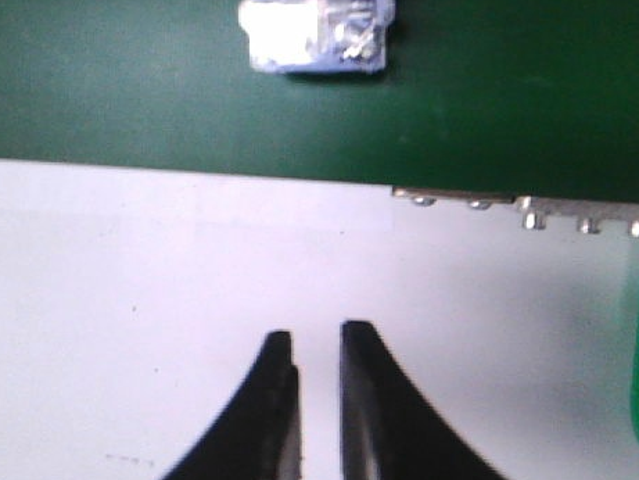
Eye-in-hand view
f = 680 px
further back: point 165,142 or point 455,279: Point 455,279
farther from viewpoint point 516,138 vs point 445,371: Point 445,371
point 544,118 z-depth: 18 centimetres
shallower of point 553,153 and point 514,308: Point 553,153
